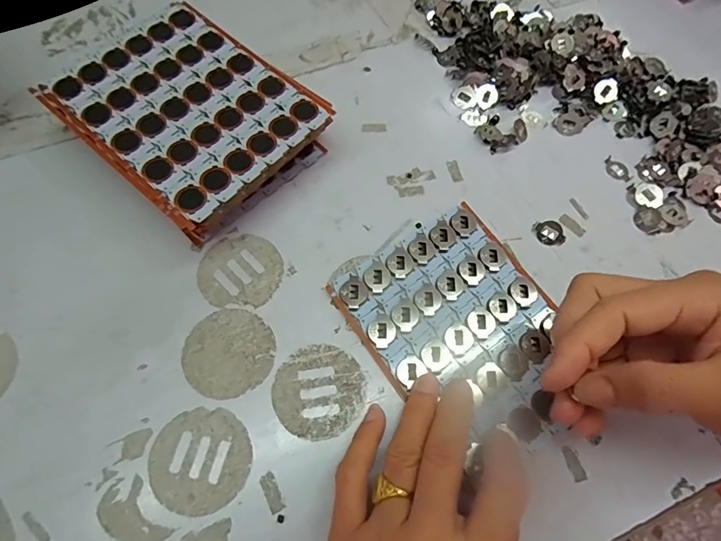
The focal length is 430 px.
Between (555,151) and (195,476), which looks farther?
(555,151)

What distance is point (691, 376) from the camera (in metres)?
0.178

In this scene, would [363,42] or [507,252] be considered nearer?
[507,252]

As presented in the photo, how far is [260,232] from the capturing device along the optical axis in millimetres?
295

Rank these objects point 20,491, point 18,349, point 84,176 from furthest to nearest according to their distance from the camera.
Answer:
1. point 84,176
2. point 18,349
3. point 20,491

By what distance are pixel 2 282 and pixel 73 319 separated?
2.15 inches

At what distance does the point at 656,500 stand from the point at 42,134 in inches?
18.51

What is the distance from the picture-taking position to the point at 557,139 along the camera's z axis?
13.19 inches

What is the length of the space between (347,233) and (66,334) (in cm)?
18.5

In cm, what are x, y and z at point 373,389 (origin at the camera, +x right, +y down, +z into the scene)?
(0.8, 7.1, 25.5)

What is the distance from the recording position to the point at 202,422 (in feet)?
0.799

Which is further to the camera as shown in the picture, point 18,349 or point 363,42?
point 363,42

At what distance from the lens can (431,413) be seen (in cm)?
22.8

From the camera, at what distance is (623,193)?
319 mm

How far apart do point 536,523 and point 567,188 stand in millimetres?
223

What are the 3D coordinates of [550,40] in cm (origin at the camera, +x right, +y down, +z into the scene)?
(15.9, -19.2, 36.6)

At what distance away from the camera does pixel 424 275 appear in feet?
0.928

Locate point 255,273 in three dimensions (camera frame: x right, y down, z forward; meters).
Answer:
(-0.069, 0.002, 0.283)

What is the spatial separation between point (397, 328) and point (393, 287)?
28 mm

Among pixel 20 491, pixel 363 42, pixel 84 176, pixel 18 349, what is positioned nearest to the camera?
pixel 20 491

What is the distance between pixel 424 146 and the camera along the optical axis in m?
0.330

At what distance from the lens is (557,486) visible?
238 millimetres

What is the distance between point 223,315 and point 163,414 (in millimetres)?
65
